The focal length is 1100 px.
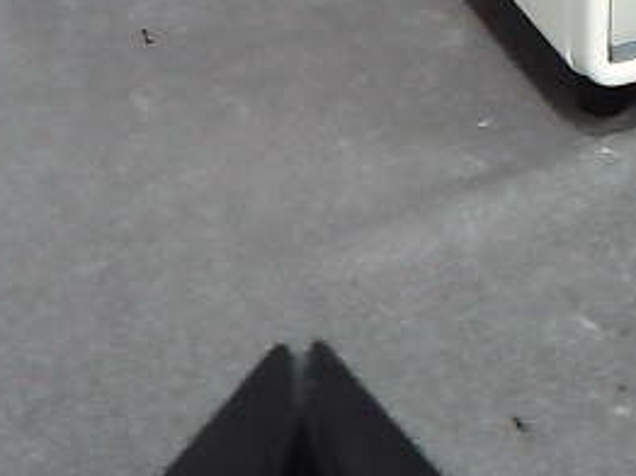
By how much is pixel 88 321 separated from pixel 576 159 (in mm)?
163

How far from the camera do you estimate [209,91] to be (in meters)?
0.426

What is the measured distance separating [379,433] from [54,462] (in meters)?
0.207

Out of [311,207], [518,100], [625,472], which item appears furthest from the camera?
[518,100]

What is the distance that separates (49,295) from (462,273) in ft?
0.411

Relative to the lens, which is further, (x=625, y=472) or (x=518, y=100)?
(x=518, y=100)

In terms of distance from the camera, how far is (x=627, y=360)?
0.291 meters

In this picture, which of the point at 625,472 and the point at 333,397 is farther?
the point at 625,472

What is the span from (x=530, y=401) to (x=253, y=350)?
7.7 cm

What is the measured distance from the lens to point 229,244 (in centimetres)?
34.9

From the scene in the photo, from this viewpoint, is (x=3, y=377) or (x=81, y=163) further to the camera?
(x=81, y=163)

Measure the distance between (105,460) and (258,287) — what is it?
70mm

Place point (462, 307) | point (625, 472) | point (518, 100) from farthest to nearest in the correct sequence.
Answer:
point (518, 100) → point (462, 307) → point (625, 472)

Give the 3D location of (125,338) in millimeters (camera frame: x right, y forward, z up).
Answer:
(-56, 322, -29)

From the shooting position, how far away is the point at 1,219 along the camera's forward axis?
1.231 feet

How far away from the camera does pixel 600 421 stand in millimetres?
278

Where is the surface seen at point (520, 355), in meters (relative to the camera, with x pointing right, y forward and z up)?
(0.053, 0.297, -0.031)

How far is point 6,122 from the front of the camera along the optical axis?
42.7cm

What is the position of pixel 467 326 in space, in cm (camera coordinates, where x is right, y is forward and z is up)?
(4.1, 30.8, -2.4)

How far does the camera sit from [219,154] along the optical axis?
39.0cm

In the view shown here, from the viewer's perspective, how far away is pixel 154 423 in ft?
0.969

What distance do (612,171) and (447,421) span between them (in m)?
0.114

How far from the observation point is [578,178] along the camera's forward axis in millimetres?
353
